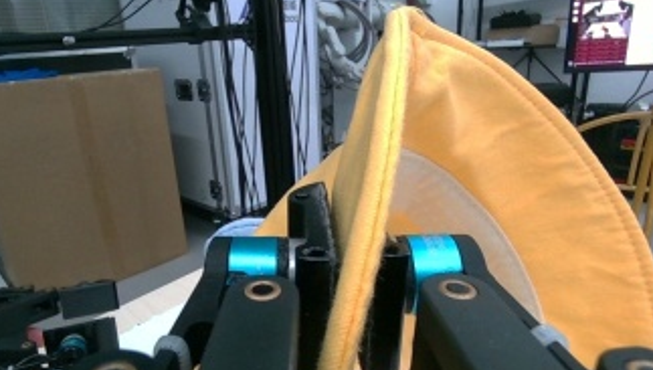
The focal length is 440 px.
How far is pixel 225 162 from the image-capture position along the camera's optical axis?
6.618 ft

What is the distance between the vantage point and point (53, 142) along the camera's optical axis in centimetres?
148.8

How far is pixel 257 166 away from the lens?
59.68 inches

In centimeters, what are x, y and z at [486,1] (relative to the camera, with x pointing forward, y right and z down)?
(313.5, 107.3, -124.7)

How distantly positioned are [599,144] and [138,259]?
8.229ft

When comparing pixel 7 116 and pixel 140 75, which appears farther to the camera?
pixel 140 75

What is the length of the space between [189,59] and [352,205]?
208.1 cm

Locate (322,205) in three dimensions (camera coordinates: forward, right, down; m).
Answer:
(0.104, -0.001, 0.005)

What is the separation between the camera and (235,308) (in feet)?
0.214

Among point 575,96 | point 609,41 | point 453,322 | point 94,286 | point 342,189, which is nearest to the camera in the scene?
point 453,322

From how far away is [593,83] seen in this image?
9.344ft

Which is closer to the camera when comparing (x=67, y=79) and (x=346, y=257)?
(x=346, y=257)

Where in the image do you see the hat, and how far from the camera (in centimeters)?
[506, 164], 17.3 centimeters

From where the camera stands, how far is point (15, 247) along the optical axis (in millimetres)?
1464

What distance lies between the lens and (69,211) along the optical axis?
1565 millimetres

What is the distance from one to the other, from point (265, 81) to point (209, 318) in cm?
135.2

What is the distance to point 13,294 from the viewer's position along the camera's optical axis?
0.940 feet

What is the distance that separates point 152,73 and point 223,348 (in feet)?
6.140
